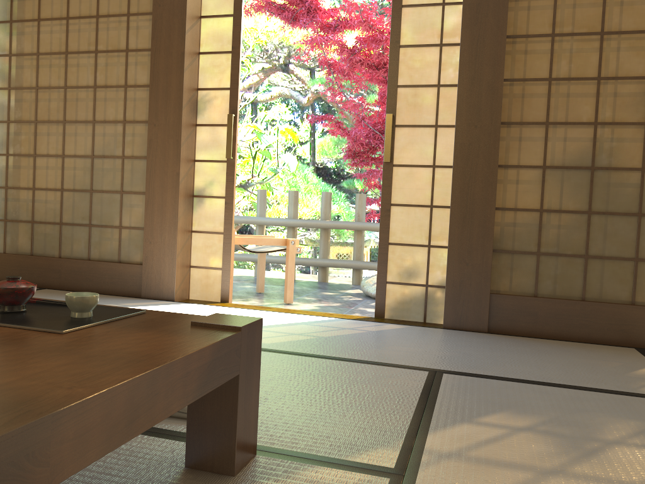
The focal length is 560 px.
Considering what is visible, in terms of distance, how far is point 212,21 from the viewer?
3882 mm

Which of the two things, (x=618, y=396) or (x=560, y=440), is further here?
(x=618, y=396)

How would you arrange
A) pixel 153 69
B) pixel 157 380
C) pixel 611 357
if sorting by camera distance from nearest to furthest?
1. pixel 157 380
2. pixel 611 357
3. pixel 153 69

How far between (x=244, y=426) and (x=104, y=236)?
3.09 meters

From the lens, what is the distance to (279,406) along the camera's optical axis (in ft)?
5.87

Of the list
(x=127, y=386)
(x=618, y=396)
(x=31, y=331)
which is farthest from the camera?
(x=618, y=396)

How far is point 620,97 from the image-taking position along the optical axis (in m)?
3.10

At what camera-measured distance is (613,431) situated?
172 centimetres

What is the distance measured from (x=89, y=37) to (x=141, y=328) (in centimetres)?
348

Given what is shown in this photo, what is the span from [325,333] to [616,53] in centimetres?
223

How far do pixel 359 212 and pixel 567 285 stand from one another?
3.26m

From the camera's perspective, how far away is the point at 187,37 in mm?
3742

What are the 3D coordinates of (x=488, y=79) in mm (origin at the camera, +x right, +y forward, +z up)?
(951, 3201, 933)

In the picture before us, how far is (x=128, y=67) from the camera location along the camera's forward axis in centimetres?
395

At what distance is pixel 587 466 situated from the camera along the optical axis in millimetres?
1447

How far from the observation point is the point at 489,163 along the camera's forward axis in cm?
321

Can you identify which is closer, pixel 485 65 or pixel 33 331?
pixel 33 331

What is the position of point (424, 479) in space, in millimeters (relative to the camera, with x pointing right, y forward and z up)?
(241, 1324, -564)

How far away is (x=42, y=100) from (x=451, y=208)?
3.09m

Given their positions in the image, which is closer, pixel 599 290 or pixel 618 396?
pixel 618 396

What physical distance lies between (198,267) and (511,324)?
2.12 m

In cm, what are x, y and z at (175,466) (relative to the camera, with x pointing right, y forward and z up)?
(-35, 133, -53)

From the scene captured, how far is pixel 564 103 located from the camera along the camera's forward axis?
3181 mm
